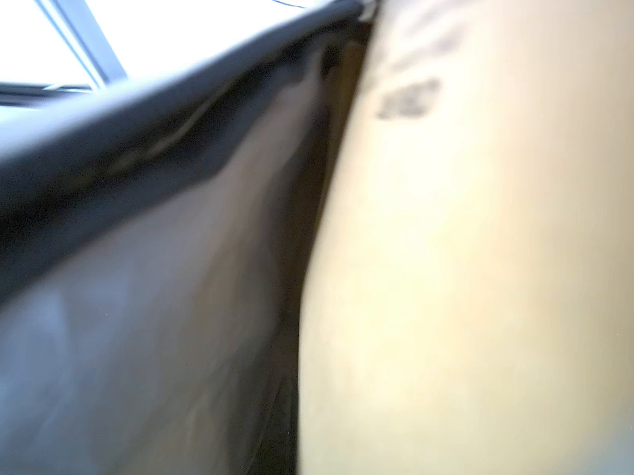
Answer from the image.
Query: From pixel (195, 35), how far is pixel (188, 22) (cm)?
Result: I'd say 2.7 centimeters.
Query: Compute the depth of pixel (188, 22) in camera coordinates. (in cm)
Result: 48.9 centimeters, roughly.
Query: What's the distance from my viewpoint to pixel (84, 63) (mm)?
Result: It's roughly 482 millimeters from the lens.
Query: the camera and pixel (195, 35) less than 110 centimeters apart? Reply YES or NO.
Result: YES
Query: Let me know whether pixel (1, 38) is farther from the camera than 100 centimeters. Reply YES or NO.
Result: NO
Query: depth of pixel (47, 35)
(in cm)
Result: About 45.5 centimeters from the camera.
